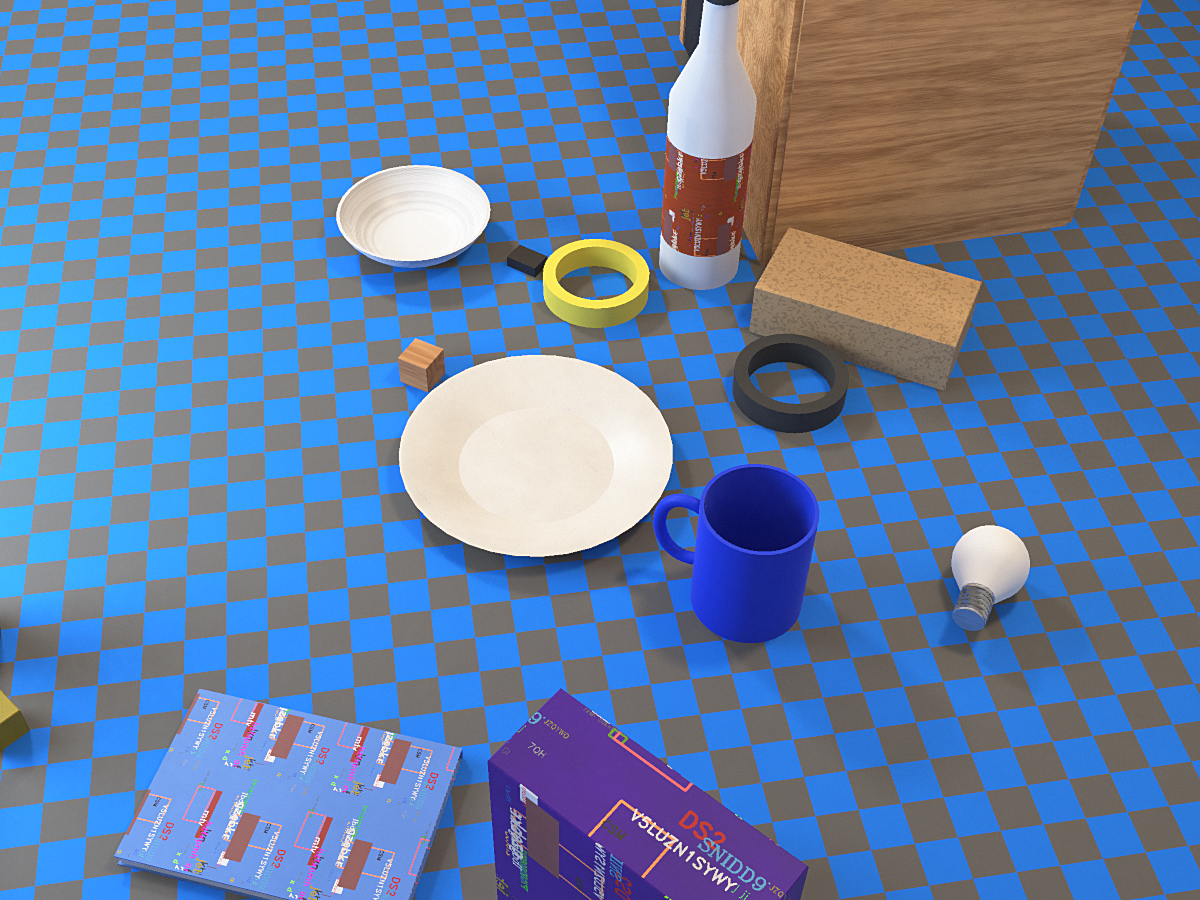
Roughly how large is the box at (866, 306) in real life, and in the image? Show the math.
Physical size ~ 18.5 cm
Edges: (762, 275), (964, 336)
Size in the image = sqrt((964 - 762)**2 + (336 - 275)**2) = 211 px
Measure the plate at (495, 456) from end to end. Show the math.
Physical size ~ 22.5 cm
Edges: (399, 456), (672, 456)
Size in the image = 672 - 399 = 273 px
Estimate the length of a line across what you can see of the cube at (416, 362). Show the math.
Physical size ~ 4.2 cm
Edges: (399, 356), (443, 373)
Size in the image = sqrt((443 - 399)**2 + (373 - 356)**2) = 47 px
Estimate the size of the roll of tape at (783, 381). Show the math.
Physical size ~ 9.8 cm
Edges: (734, 374), (846, 392)
Size in the image = sqrt((846 - 734)**2 + (392 - 374)**2) = 113 px
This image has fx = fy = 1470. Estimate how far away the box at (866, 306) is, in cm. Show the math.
Depth = focal length * physical size / size in the image = 1470 * 18.5 / 211 = 128.9 cm
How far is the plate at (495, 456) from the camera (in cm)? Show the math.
Depth = focal length * physical size / size in the image = 1470 * 22.5 / 273 = 121.2 cm
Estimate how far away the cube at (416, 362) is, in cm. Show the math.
Depth = focal length * physical size / size in the image = 1470 * 4.2 / 47 = 131.4 cm
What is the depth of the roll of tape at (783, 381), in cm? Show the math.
Depth = focal length * physical size / size in the image = 1470 * 9.8 / 113 = 127.5 cm
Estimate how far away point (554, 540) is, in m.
1.154
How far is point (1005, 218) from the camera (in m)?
1.430
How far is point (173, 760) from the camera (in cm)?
101.8
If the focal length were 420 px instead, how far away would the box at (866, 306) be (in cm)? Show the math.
Depth = focal length * physical size / size in the image = 420 * 18.5 / 211 = 36.8 cm
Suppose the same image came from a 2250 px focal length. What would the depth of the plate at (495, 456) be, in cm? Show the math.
Depth = focal length * physical size / size in the image = 2250 * 22.5 / 273 = 185.4 cm
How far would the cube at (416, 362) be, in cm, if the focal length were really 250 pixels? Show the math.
Depth = focal length * physical size / size in the image = 250 * 4.2 / 47 = 22.3 cm
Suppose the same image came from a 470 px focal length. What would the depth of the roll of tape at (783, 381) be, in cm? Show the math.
Depth = focal length * physical size / size in the image = 470 * 9.8 / 113 = 40.8 cm
